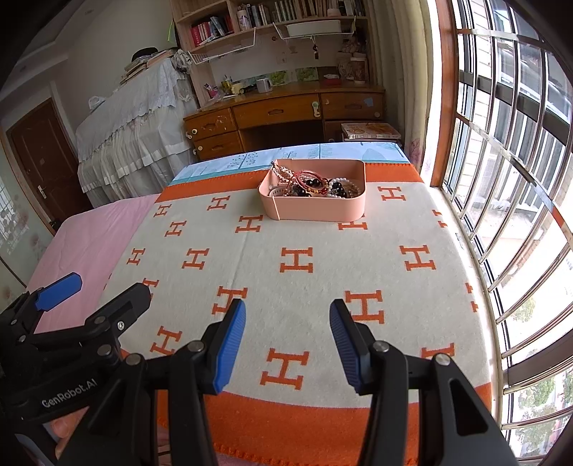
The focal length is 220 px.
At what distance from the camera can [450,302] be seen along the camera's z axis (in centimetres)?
21.5

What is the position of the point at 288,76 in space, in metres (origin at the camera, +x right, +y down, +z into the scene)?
(0.006, -1.255, 1.257)

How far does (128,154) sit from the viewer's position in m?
1.201

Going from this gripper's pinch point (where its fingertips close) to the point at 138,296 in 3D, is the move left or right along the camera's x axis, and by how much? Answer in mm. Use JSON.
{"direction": "left", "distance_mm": 94}

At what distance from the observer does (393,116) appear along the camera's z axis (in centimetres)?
88.2

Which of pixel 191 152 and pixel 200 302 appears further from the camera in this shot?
pixel 191 152

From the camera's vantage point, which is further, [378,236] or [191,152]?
[191,152]

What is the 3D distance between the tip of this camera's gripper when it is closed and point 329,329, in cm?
13.0

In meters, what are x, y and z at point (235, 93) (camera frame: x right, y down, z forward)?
(-0.367, -1.090, 1.252)

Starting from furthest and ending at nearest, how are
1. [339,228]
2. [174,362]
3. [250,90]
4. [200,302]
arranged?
[250,90]
[339,228]
[200,302]
[174,362]

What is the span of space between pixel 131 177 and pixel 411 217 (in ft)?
5.929

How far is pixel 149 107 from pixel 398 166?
1.534 metres

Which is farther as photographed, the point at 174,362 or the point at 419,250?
the point at 419,250

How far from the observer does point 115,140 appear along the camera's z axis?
116.7cm

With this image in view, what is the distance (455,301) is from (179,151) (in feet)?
5.181

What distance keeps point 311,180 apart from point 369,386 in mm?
386

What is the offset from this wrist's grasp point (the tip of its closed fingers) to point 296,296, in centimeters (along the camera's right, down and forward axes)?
(1.0, 2.6, 14.3)

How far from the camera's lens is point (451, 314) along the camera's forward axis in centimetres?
20.5

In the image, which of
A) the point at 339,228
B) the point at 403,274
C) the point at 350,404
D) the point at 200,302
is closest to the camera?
the point at 350,404

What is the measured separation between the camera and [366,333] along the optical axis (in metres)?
0.084

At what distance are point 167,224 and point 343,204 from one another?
0.376 m

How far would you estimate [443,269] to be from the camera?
0.248 metres

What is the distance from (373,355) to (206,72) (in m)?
1.867

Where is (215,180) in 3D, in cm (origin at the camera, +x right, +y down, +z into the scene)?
(-18.5, -17.1, 52.1)

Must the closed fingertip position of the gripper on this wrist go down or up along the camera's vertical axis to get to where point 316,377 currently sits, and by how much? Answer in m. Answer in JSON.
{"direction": "down", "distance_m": 0.102}

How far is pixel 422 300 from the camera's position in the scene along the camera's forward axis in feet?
0.753

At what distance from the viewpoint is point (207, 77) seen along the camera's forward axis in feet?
3.971
